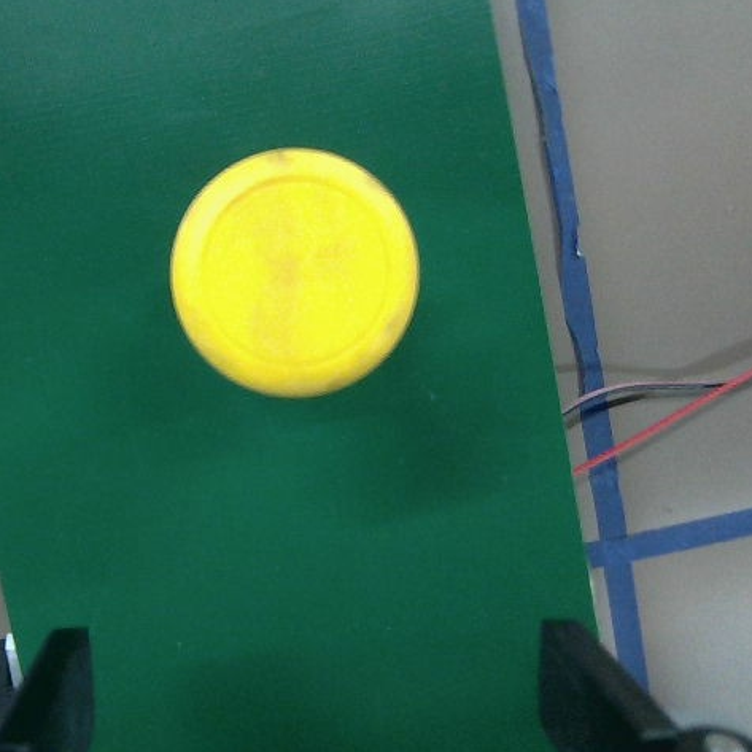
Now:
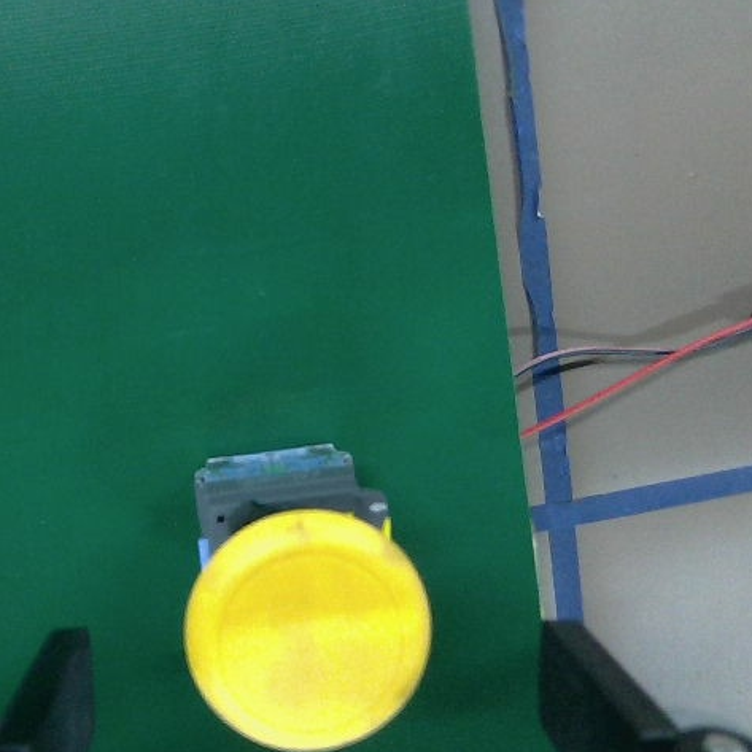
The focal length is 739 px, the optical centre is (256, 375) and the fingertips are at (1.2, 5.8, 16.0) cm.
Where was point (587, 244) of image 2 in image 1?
[628, 279]
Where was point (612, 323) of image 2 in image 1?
[659, 357]
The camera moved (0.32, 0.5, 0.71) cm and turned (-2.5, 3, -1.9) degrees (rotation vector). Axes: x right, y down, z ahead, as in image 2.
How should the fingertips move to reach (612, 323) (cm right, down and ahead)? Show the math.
In image 1: (659, 357)
Lens distortion: small
With the camera's turn undone = (659, 357) rotated by (2.5, -3, 1.9) degrees = (612, 338)
Parallax in y = 338 - 323 = 15 px
Pixels from centre = 338 - 375 = -37 px
Depth = (focal length * move down - pixels from centre * move ahead) / parallax = (739 * 0.5 - (-37) * 0.71) / 15 = (369.5 - (-26.27)) / 15 = 395.77 / 15 = 26.4 cm
Right of the camera = (x - centre x) * depth / focal length = (612 - 256) * 26.4 / 739 = 12.7 cm
Down from the camera = (y - centre y) * depth / focal length = (323 - 375) * 26.4 / 739 = -1.9 cm
Offset = (right, down, depth) - fingertips = (12.7, -1.9, 26.4) - (1.2, 5.8, 16.0) = (11.5, -7.7, 10.4) cm
Between the fingers? no
